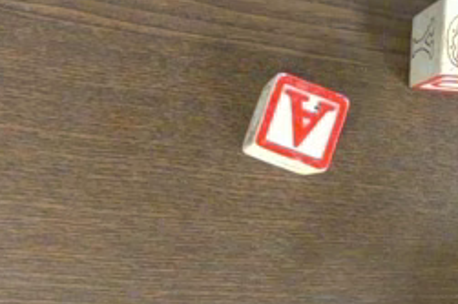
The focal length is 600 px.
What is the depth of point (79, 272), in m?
0.244
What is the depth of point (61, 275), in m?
0.243
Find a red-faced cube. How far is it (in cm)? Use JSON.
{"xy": [300, 117], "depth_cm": 22.4}
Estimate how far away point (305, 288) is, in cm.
25.7
